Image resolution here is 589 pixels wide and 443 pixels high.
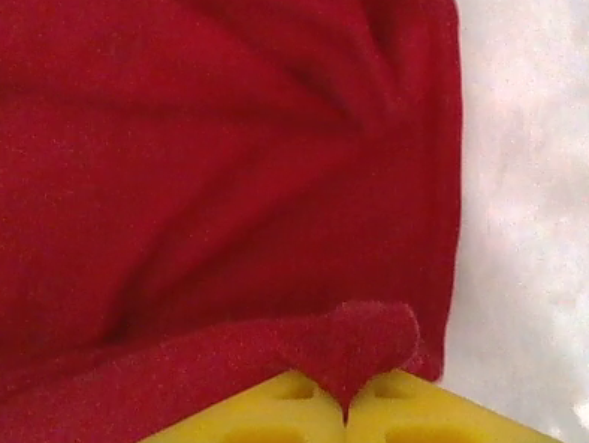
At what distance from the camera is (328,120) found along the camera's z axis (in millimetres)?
231

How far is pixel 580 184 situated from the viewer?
0.222 meters

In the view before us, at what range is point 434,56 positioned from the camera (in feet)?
0.715

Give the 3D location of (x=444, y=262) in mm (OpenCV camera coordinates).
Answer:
(60, 16, 232)

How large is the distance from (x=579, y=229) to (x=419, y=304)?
6.9 cm

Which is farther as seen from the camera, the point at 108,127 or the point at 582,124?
the point at 108,127

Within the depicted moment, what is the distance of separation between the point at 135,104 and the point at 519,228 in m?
0.163

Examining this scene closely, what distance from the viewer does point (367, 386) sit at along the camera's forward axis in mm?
82

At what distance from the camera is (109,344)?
255 millimetres

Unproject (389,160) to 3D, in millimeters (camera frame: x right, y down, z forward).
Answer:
(38, -24, 230)

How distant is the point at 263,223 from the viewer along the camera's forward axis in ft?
0.791

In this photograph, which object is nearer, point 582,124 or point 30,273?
point 582,124

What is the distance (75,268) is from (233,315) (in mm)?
71

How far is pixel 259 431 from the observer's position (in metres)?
0.074

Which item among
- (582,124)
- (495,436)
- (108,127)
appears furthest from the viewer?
(108,127)

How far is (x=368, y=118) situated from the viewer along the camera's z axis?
22.3 centimetres

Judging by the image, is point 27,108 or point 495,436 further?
point 27,108

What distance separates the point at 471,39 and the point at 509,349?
12.4 centimetres

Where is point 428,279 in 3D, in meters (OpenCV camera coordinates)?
(0.053, 0.023, 0.233)

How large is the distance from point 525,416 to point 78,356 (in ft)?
0.602

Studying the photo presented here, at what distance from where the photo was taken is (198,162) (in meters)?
0.243

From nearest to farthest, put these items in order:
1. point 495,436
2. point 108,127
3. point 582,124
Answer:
point 495,436
point 582,124
point 108,127

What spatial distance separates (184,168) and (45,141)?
0.061 m
